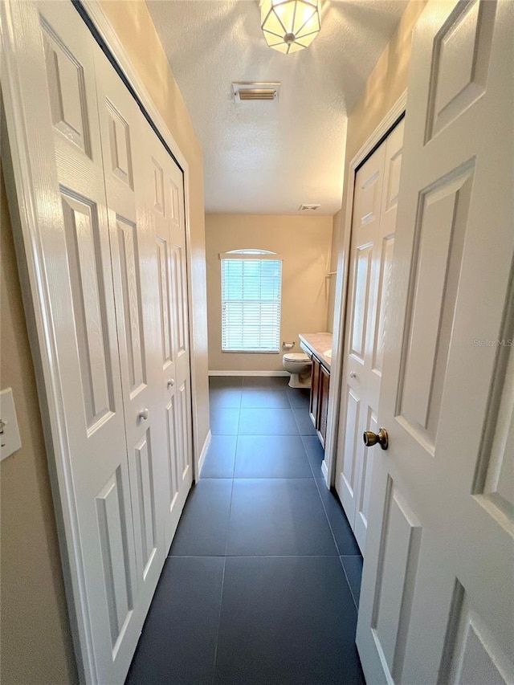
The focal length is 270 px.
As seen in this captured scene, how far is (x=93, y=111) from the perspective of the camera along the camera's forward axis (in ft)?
2.46

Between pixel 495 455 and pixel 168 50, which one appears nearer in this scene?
pixel 495 455

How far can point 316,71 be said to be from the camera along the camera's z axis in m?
1.36

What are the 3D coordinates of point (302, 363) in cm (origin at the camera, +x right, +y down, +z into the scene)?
(66, 30, 389)

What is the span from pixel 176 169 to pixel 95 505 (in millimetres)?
1660

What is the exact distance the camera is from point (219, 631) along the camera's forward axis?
1.16 metres

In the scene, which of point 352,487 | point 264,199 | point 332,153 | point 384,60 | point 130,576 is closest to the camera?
point 130,576

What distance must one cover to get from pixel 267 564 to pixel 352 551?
49 cm

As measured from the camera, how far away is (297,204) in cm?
365

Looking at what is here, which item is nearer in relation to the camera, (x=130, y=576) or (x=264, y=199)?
(x=130, y=576)

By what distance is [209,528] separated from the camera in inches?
65.5

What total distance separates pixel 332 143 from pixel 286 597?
289 cm

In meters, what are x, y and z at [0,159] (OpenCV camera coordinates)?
(-0.44, -0.32, 0.47)

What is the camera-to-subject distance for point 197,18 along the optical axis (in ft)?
3.68

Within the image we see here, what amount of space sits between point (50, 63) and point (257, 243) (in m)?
3.85

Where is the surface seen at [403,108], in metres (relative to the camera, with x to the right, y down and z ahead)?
(0.58, -0.93, 1.08)

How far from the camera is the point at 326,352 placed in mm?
2811

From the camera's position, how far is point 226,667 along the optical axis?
1047 millimetres

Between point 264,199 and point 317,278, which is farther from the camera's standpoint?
point 317,278

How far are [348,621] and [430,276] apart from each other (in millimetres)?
1509

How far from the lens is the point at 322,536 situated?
1.62 metres

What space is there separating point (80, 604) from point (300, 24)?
1.98m

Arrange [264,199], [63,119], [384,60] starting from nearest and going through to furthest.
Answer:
[63,119], [384,60], [264,199]
